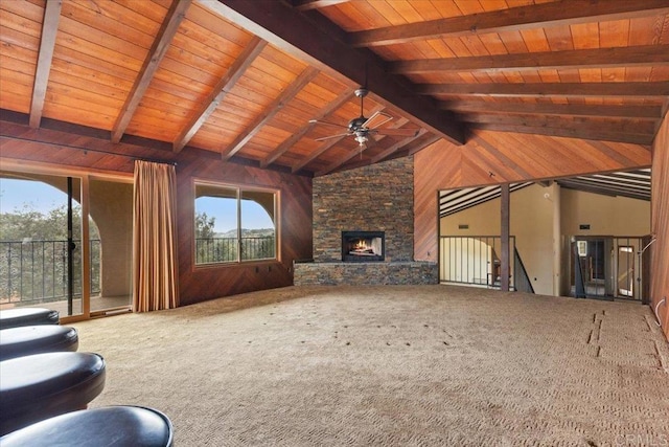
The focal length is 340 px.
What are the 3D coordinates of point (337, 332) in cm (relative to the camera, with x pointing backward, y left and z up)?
(-382, -3, -121)

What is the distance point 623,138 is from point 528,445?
16.6 feet

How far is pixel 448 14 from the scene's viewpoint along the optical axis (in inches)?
115

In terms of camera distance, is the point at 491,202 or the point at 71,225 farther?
the point at 491,202

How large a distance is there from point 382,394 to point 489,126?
5.44m

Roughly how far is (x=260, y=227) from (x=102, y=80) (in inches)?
154

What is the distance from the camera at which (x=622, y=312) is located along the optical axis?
464cm

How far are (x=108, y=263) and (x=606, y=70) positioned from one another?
7116 mm

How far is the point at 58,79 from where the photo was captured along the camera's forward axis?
359cm

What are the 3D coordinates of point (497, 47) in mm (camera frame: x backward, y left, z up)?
(-3346, -1583, 1711)

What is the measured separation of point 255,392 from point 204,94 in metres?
3.60

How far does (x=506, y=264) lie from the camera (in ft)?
21.5

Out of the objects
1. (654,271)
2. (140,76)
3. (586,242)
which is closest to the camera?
(140,76)

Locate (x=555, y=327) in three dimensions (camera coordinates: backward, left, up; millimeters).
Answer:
(-3939, -2536, -1187)

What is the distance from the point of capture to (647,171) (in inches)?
237

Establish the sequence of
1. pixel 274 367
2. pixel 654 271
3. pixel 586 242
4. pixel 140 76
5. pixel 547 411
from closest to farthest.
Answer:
pixel 547 411 < pixel 274 367 < pixel 140 76 < pixel 654 271 < pixel 586 242

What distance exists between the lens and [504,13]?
2768mm

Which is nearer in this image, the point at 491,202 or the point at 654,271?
the point at 654,271

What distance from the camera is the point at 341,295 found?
607 cm

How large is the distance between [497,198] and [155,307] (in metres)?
9.85

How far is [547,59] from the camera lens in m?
3.27

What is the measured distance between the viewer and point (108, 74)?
12.1 feet

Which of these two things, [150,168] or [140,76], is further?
[150,168]
